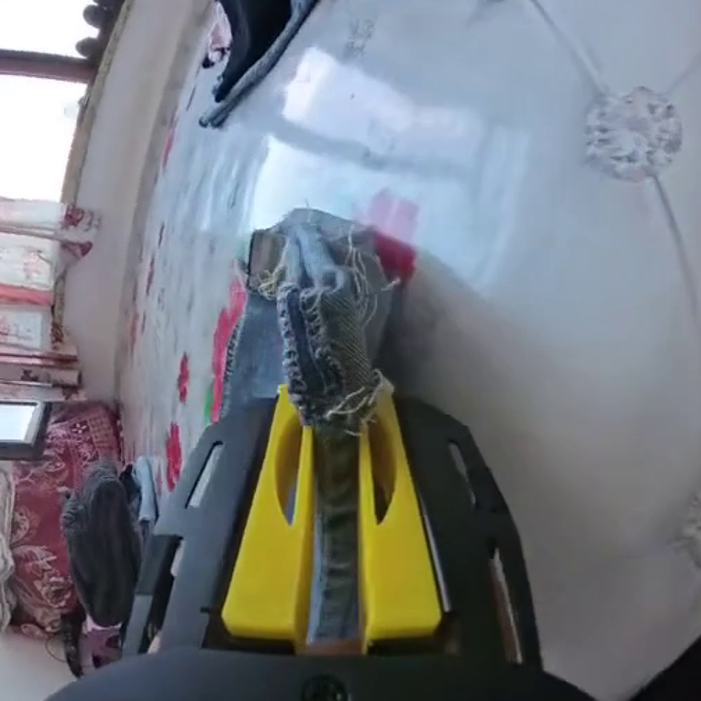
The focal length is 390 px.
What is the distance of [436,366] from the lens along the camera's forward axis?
173 mm

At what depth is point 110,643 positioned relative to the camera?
97.9 centimetres

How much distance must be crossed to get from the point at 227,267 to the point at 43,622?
5.547ft

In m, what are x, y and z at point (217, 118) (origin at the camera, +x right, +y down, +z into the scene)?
(-0.215, -0.401, 0.581)

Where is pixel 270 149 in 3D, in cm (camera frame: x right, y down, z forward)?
(-7.9, -21.3, 37.7)

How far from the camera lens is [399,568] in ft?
0.212

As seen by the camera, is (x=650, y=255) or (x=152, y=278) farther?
(x=152, y=278)

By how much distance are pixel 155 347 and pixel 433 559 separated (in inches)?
40.73

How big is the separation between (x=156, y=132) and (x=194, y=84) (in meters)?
0.666

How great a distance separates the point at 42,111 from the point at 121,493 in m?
2.067

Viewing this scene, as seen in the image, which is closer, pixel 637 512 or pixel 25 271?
pixel 637 512

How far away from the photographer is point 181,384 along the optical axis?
2.069 feet

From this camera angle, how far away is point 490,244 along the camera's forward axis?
0.155m

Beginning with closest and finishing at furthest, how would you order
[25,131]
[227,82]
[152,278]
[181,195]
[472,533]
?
1. [472,533]
2. [227,82]
3. [181,195]
4. [152,278]
5. [25,131]

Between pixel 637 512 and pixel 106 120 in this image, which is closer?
pixel 637 512

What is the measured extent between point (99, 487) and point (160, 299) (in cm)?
50.6

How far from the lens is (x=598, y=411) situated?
4.41 inches

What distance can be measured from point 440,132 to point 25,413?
2.442 meters

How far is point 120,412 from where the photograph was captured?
1.889 meters

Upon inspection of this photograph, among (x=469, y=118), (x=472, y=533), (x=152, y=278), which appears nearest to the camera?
(x=472, y=533)

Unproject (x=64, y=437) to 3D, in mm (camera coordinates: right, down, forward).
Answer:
(-1452, 411, 1604)

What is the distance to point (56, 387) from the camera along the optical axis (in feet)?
5.420

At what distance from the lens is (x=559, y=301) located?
0.419 feet
